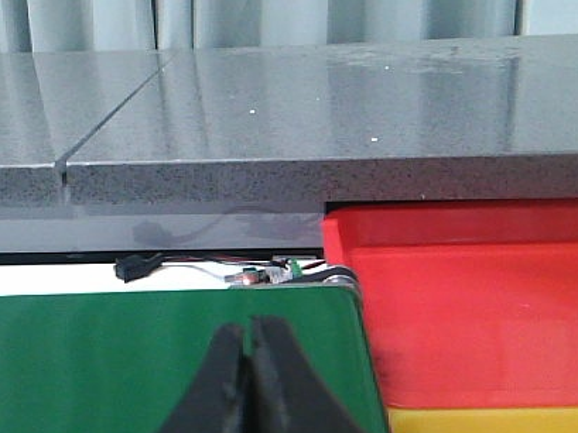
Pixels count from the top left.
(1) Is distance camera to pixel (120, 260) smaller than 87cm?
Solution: Yes.
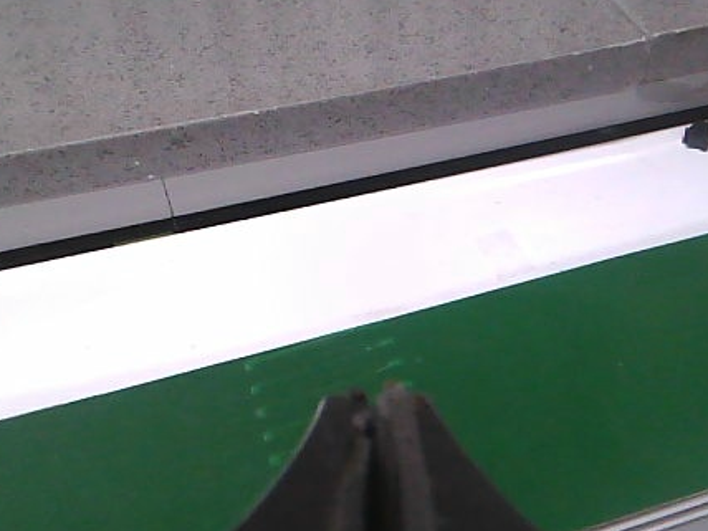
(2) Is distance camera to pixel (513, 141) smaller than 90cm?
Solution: Yes.
